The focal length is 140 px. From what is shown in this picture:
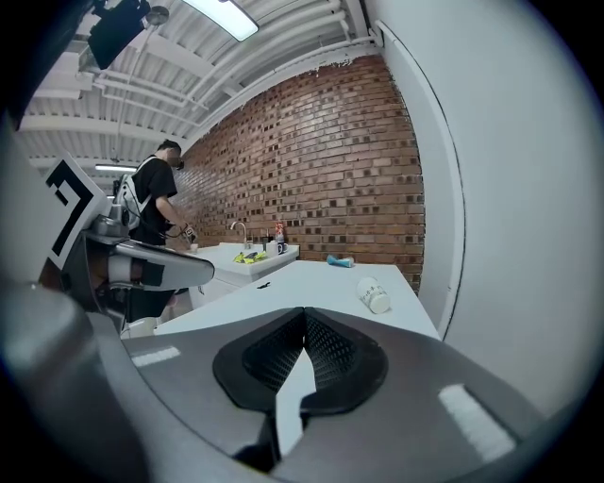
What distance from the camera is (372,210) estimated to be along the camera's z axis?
817 millimetres

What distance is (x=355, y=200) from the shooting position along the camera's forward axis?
85.5 centimetres

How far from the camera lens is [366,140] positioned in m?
0.776

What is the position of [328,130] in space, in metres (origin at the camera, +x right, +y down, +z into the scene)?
(0.180, -0.776, 0.874)

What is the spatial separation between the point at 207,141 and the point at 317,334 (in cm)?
250.4

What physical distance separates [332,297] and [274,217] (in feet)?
2.847

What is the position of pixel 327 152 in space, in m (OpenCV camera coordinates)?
(0.168, -0.600, 0.898)

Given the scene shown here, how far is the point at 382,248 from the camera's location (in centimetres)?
80.9

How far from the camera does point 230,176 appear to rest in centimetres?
134.8

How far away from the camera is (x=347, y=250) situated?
0.906 metres

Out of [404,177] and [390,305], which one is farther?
[404,177]

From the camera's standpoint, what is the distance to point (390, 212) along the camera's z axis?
0.771 metres

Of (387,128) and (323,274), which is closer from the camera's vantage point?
(323,274)

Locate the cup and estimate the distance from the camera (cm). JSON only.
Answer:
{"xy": [372, 294], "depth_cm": 32.1}

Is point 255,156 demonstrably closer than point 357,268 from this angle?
No

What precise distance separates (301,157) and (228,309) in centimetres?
105.2

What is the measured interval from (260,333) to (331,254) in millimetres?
921

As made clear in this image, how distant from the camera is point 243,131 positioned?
4.060ft
